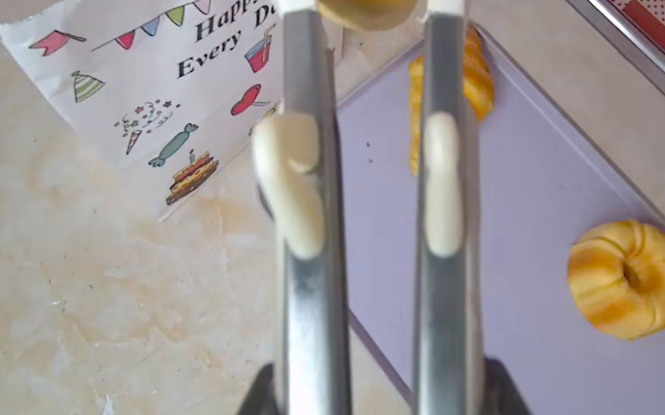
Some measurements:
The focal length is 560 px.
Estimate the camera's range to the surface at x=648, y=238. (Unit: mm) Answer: 461 millimeters
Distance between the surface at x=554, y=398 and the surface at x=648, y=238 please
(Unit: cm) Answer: 14.3 centimeters
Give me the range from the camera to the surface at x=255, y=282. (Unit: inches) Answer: 18.9 inches
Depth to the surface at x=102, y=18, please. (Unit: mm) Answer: 260 millimeters
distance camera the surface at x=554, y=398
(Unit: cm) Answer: 47.0 centimeters
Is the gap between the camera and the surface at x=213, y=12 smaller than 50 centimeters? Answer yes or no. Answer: Yes
